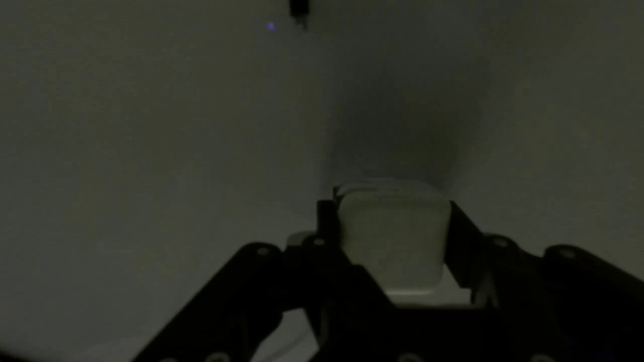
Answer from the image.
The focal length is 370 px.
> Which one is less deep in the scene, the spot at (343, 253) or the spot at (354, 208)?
The spot at (343, 253)
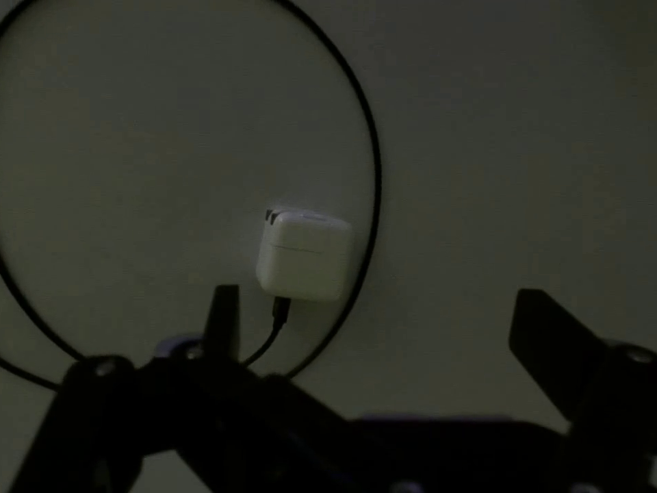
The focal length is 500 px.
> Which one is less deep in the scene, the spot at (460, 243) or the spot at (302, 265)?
The spot at (302, 265)
